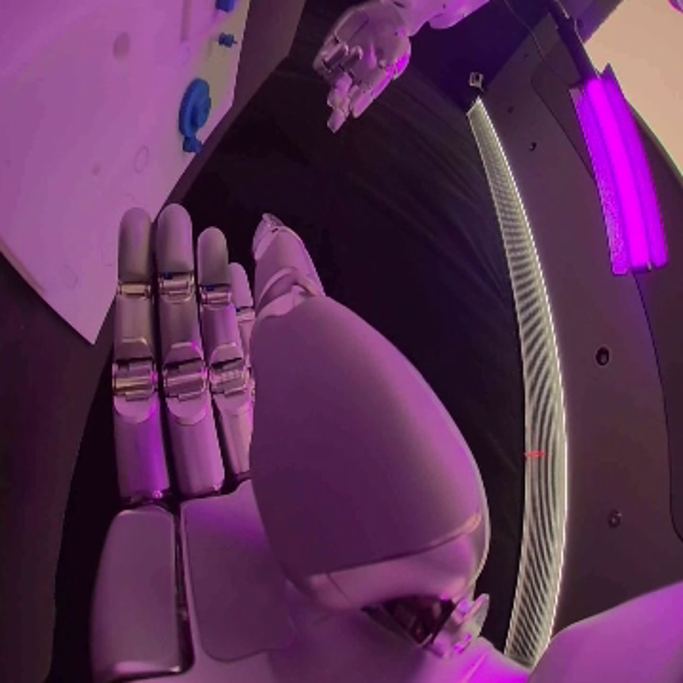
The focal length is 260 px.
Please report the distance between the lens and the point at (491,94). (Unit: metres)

Roughly 1.953 m.

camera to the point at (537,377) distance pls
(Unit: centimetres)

Roughly 135.9 cm.

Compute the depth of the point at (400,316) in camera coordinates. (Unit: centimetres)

Roughly 95.3 cm.

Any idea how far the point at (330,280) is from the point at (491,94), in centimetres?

Roughly 276.3 cm.

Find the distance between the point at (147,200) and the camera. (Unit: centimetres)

Roughly 22.5 cm.

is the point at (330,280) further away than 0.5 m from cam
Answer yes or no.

Yes.

